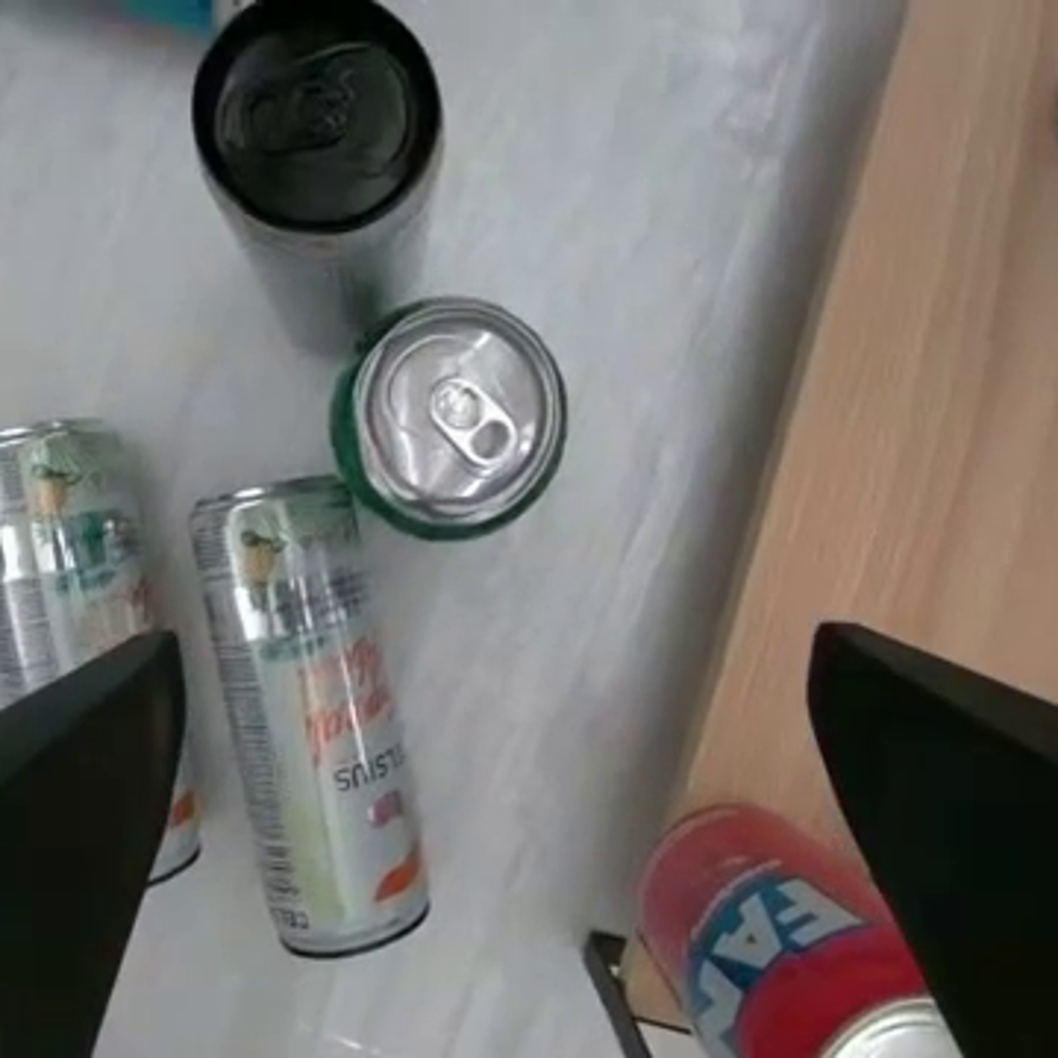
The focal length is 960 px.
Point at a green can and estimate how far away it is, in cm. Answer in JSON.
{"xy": [451, 395], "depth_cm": 23.9}
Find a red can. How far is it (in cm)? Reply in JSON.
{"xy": [777, 950], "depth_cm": 23.0}
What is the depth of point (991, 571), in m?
0.32
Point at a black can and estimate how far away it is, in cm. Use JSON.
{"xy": [312, 89], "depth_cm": 20.7}
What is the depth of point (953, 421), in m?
0.32
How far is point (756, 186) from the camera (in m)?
0.36
